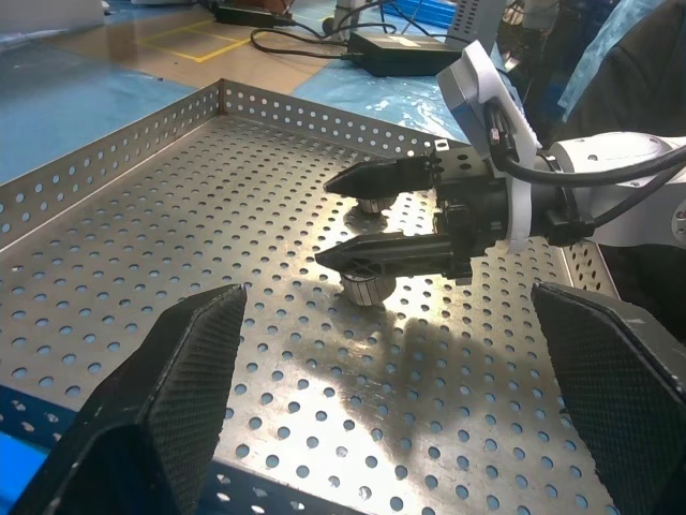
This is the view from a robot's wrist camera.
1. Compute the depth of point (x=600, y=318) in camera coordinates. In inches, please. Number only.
3.0
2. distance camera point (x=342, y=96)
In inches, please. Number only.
23.9
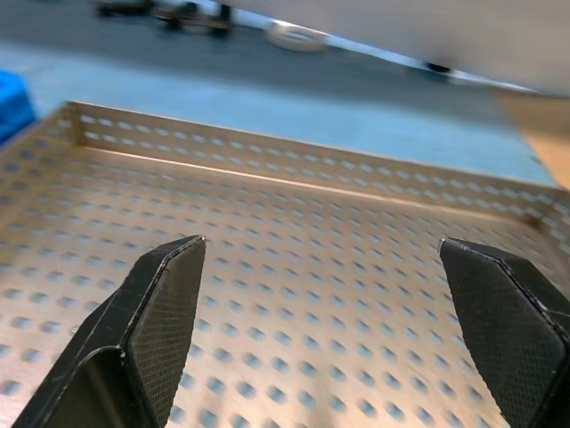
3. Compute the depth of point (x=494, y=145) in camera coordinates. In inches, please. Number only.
15.3
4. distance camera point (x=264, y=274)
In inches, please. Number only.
8.5
